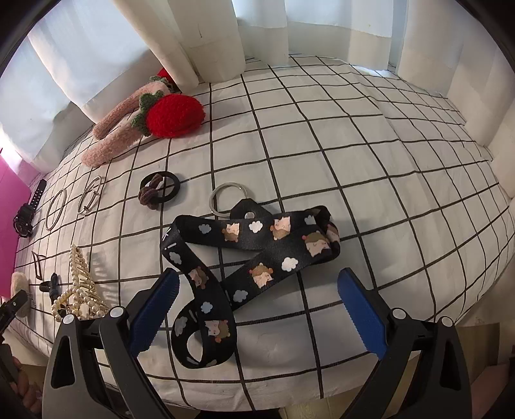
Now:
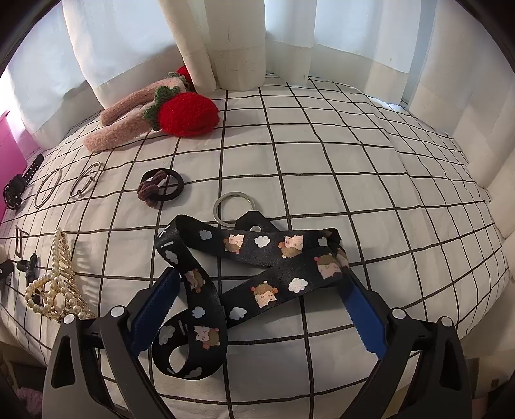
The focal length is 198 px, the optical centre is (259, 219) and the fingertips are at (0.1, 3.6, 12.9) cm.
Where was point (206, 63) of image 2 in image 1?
[184, 61]
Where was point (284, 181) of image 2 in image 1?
[273, 165]
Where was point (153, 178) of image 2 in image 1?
[150, 182]
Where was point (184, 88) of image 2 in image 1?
[167, 90]
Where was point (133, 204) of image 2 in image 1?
[137, 210]
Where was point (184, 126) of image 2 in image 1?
[172, 128]
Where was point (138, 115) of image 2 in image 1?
[127, 125]
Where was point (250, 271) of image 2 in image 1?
[248, 256]
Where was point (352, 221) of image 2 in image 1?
[344, 195]
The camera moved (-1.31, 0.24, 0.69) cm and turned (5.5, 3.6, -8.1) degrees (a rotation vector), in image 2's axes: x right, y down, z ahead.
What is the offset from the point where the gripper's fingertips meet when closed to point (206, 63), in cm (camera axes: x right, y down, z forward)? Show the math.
Same point in image 1: (184, 61)
Lens distortion: too large to triangulate
Estimated depth ≈ 19.8 cm
Right of the camera ≈ -7.1 cm
Down from the camera ≈ -21.0 cm
Offset = (right, down, depth) − fingertips = (-7.1, -21.0, 19.8) − (0.1, 3.6, 12.9) = (-7.2, -24.6, 6.9) cm
Between the fingers? no
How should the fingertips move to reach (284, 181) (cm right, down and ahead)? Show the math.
Same point in image 1: (273, 165)
Lens distortion: small
Corrected for the turn = (273, 165) rotated by (-5.5, -3.6, 8.1) degrees = (266, 187)
Shift in x = 266 − 284 = -18 px
Pixels from centre = 266 − 259 = 7 px
Depth = (focal length × move right − pixels from centre × move ahead) / shift = (198 × (-1.31) − 7 × 0.69) / (-18) = (-259.38 − 4.83) / (-18) = -264.21 / (-18) = 14.7 cm
Right of the camera = (x − centre x) × depth / focal length = (284 − 259) × 14.7 / 198 = 1.9 cm
Down from the camera = (y − centre y) × depth / focal length = (181 − 219) × 14.7 / 198 = -2.8 cm
Offset = (right, down, depth) − fingertips = (1.9, -2.8, 14.7) − (0.1, 3.6, 12.9) = (1.8, -6.4, 1.8) cm
Between the fingers? no
